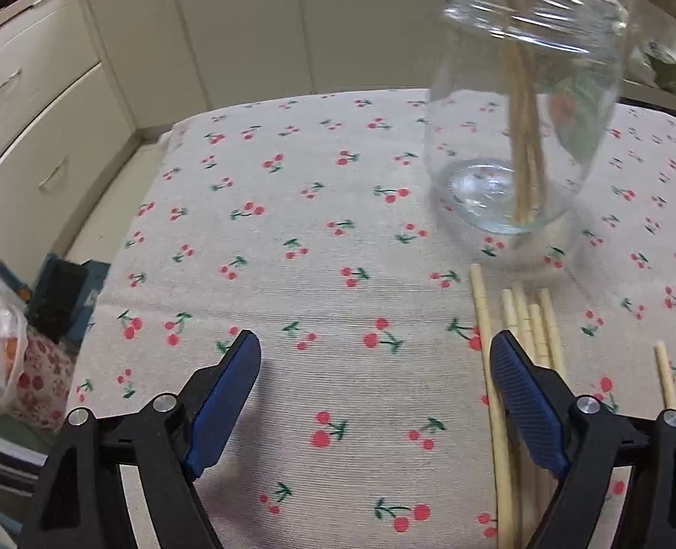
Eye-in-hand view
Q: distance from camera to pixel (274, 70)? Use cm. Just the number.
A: 83.0
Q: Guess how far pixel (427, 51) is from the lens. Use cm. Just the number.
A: 71.4
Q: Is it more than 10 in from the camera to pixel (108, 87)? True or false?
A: True
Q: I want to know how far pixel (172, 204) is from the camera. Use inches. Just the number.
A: 7.6
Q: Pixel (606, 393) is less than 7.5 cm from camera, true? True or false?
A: False
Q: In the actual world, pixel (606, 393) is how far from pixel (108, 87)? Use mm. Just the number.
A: 1389
